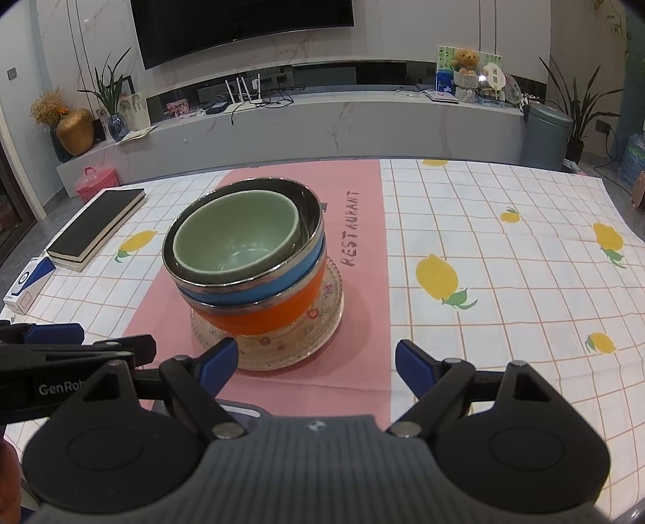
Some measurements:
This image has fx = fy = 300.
Question: Compute the depth of pixel x=423, y=306 in camera coordinates. Roughly is fine.
Answer: 28 centimeters

Question: The lemon-print cloth @ x=504, y=262 — depth? Roughly is fine.
Answer: 31 centimeters

Question: Depth to pixel x=100, y=140, please. Roughly is fine.
Answer: 161 centimeters

